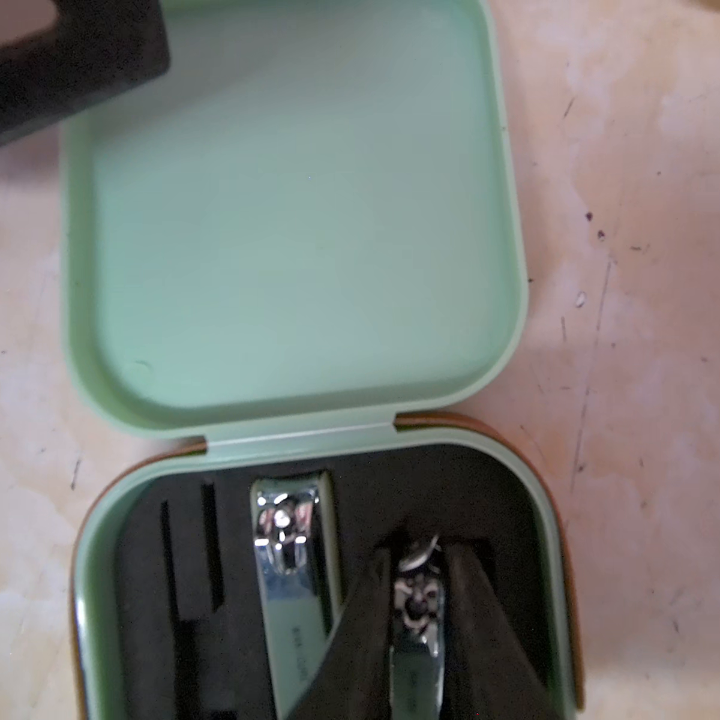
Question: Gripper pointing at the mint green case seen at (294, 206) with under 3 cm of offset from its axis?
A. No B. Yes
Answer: A.

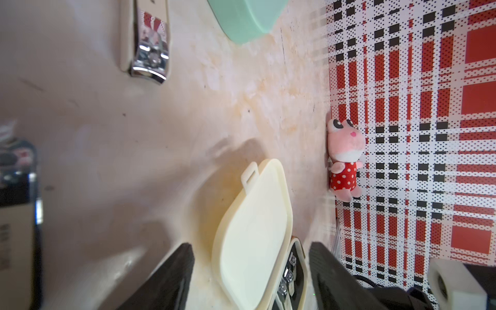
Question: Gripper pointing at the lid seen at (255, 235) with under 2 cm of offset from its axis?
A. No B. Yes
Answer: A.

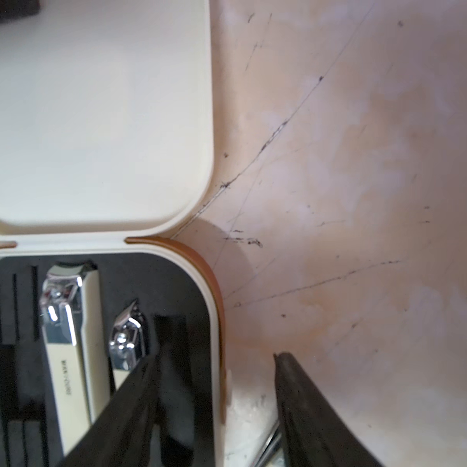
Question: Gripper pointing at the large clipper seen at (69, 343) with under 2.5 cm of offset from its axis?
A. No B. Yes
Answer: A.

